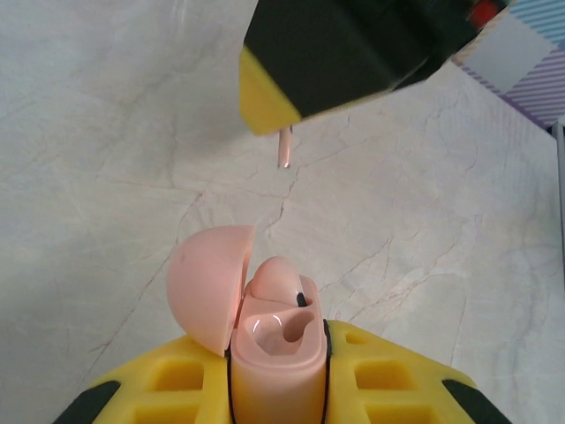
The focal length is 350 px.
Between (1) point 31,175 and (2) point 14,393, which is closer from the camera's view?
(2) point 14,393

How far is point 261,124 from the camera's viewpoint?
15.0 cm

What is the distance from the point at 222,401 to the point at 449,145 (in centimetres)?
38.3

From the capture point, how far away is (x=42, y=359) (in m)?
0.139

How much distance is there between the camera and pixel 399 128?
0.349m

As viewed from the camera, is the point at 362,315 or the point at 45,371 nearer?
the point at 45,371

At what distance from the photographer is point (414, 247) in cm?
25.9

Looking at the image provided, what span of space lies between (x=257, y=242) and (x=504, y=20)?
1.846 feet

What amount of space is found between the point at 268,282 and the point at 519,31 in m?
0.637

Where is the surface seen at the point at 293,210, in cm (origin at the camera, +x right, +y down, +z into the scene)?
(1.1, -0.2, 23.4)

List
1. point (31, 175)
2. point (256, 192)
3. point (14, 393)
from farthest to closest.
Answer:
point (256, 192) → point (31, 175) → point (14, 393)

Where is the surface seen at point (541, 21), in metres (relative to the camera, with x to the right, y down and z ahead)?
(0.383, -0.278, 0.499)

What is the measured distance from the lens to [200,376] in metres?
0.066

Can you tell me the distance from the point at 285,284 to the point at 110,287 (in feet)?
0.376

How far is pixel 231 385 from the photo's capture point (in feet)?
0.219

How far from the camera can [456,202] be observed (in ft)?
1.032

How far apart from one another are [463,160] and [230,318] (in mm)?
369

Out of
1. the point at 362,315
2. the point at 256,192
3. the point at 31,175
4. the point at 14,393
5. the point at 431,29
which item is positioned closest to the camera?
the point at 431,29

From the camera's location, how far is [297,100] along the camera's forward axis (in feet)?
0.414

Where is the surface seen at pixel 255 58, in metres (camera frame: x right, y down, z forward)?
(-0.008, -0.057, 0.127)

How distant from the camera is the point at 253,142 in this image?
25.6 centimetres

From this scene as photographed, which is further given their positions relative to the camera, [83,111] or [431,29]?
[83,111]

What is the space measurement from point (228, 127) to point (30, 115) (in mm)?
121
